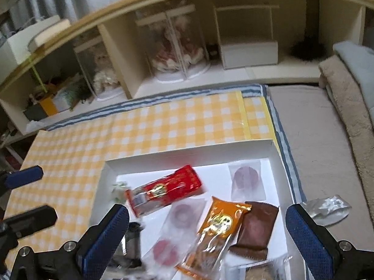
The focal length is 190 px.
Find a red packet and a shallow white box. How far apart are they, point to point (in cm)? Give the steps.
Red packet: pixel (167, 189), depth ≈ 29.2 cm
Shallow white box: pixel (186, 151), depth ≈ 31.1 cm
Difference across the image ≈ 6.7 cm
Depth difference = 31.1 - 29.2 = 1.9 cm
Distance = √(difference across the image² + depth difference²) = √(6.7² + 1.9²) = 7.0 cm
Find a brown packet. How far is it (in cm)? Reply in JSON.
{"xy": [256, 230], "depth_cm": 24.1}
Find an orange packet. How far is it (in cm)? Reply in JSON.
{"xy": [216, 232], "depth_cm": 23.7}
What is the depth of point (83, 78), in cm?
64.5
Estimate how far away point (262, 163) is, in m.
0.318
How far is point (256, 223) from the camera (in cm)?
24.8
